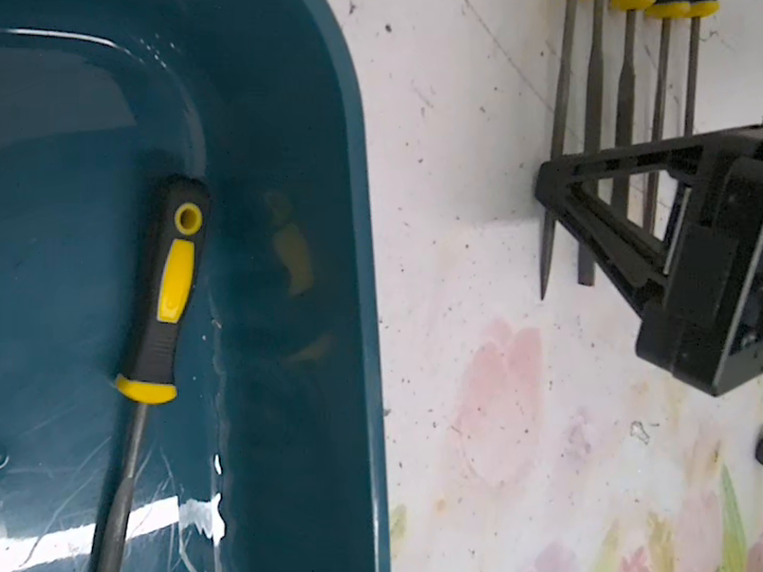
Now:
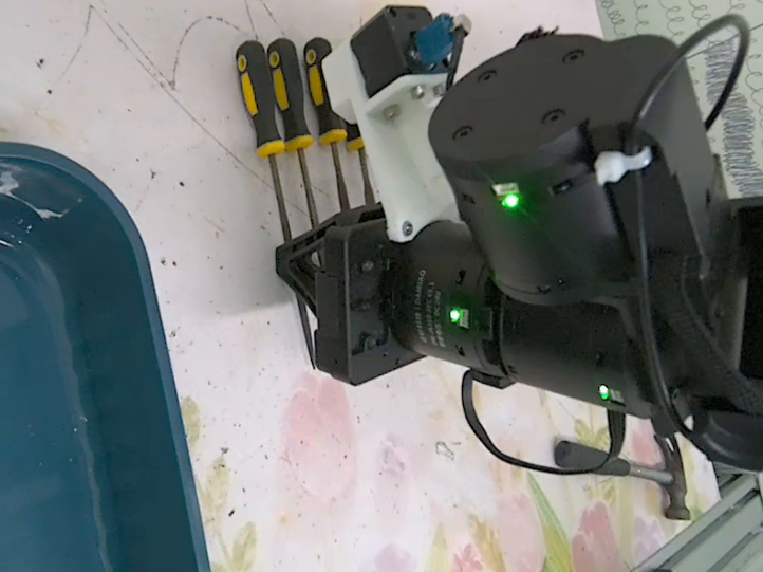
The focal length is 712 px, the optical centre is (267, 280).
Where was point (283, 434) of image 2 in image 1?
[459, 397]
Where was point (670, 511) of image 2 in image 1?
out of view
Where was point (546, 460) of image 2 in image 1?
[746, 453]
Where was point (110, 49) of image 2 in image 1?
out of view
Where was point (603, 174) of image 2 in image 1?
out of view
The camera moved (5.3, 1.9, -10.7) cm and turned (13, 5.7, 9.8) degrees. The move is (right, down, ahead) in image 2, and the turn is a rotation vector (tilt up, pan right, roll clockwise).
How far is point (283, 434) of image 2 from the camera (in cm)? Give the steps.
In image 1: (459, 397)
Lens distortion: small, but non-square pixels can throw off triangulation
Depth by eye ~ 38.8 cm
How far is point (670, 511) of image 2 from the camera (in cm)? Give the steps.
In image 1: out of view, so can't triangulate
Depth by eye ~ 59.8 cm
